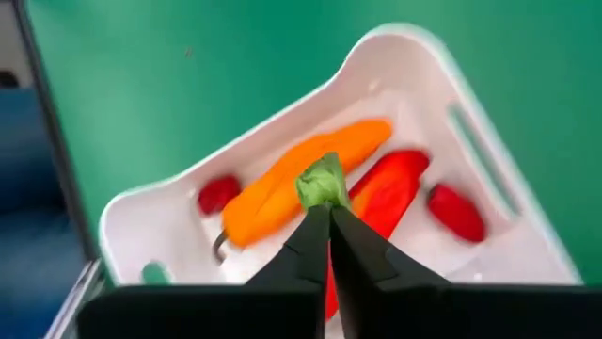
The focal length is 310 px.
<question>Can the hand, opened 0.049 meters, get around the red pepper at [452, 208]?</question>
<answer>Yes</answer>
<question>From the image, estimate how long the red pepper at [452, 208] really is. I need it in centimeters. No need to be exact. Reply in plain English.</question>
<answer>End to end, the red pepper at [452, 208] spans about 4 centimeters.</answer>
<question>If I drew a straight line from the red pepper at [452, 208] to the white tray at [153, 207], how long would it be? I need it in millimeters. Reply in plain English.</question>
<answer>Straight-line distance, the red pepper at [452, 208] to the white tray at [153, 207]: 182 millimeters.</answer>
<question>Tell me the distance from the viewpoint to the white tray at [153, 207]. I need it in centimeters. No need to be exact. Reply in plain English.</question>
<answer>The white tray at [153, 207] lies at roughly 19 centimeters from the camera.</answer>
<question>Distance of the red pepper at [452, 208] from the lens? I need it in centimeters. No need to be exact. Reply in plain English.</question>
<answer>The distance between the lens and the red pepper at [452, 208] is 18 centimeters.</answer>
